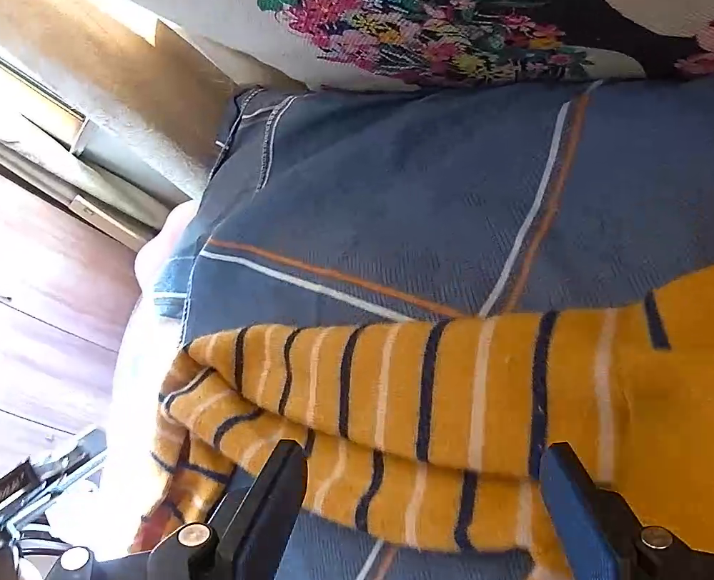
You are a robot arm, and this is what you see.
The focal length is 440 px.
Work out how far point <278, 486> is from the camera's viewpoint. Use inches. A rough figure will do.

4

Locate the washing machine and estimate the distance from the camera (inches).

not in this picture

Point to the bedspread, then give the depth in inches.

<429, 198>, 8 inches

How far does the camera sit from point <287, 168> (inches)? A rough figure will do.

11

